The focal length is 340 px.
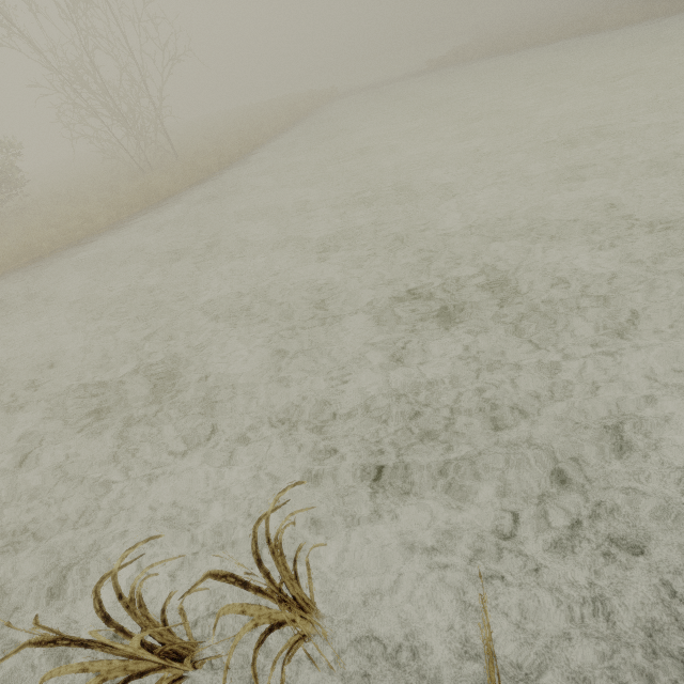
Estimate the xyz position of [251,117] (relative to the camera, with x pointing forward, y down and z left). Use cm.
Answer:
(2730, -1796, 721)

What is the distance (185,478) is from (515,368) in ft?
13.1

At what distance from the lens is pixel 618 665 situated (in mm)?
2113

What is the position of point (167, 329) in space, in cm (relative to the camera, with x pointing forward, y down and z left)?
(643, -23, 328)

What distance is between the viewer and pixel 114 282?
8727 mm

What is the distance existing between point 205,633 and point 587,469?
136 inches

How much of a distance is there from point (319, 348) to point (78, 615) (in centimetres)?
366

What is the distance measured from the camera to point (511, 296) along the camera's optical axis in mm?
4941

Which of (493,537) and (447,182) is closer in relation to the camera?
(493,537)

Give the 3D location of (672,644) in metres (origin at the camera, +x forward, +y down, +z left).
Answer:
(2.12, 1.88, -2.06)

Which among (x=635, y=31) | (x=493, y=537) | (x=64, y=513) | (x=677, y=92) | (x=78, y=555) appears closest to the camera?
(x=493, y=537)

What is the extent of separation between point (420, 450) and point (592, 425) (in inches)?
64.5

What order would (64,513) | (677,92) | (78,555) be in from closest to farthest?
(78,555), (64,513), (677,92)

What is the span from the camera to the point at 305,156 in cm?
1480

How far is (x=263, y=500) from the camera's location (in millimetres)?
3457

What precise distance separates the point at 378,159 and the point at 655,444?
1166cm

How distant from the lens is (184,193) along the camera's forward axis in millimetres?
14172

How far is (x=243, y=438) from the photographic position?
4.11 m

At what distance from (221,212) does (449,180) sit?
7140 millimetres

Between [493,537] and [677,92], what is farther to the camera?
[677,92]

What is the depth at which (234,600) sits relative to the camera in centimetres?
286

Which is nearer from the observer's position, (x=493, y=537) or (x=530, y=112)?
(x=493, y=537)

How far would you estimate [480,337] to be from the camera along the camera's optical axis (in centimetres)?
448
